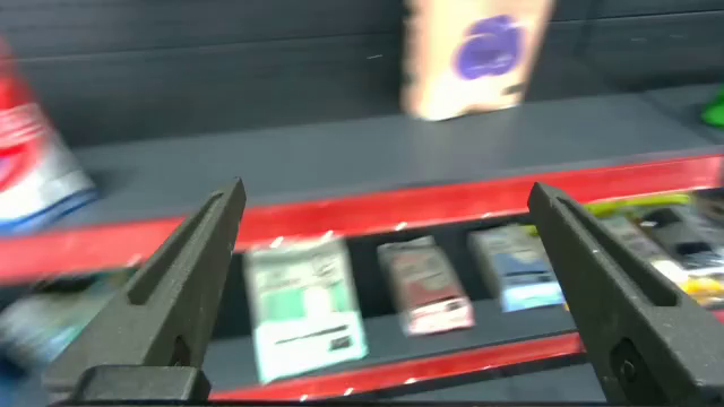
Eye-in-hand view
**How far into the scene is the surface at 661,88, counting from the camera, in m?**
Somewhere near 0.53 meters.

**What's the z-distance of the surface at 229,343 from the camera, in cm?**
The surface at 229,343 sits about 72 centimeters away.

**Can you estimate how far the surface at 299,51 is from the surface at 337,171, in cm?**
Roughly 29 centimeters.

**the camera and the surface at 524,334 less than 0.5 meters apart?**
no

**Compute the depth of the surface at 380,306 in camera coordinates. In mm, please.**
About 742 millimeters from the camera.

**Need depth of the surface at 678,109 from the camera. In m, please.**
0.48 meters from the camera.

